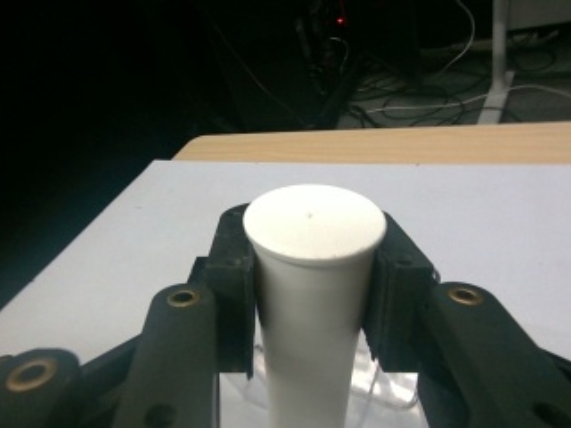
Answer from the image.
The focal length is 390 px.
What's the length of the vector from the smooth white tube at pixel [313, 275] to point [561, 75]? Reply in plain English. Straight-line distance, the smooth white tube at pixel [313, 275] to point [561, 75]: 1.76 m.
The smooth white tube at pixel [313, 275] is how far from the camera? Use a full sentence. Measured from the camera, the smooth white tube at pixel [313, 275] is 0.08 m away.
camera to point [561, 75] distance pls
Use a full sentence. In this image, the depth of point [561, 75] is roughly 1.44 m.
Identify the one closer to the camera: point [247, 88] or point [370, 102]. Use a full sentence. In the depth comparison of point [247, 88] and point [370, 102], the closer one is point [247, 88].
Does point [74, 157] appear closer to the camera than point [154, 270] in this picture? No
From the camera, how far is point [173, 81]? Tell me briefly. From the lens, point [173, 81] is about 1.39 m away.
depth of point [304, 255]
Use a full sentence. From the look of it, point [304, 255] is 0.07 m from the camera.
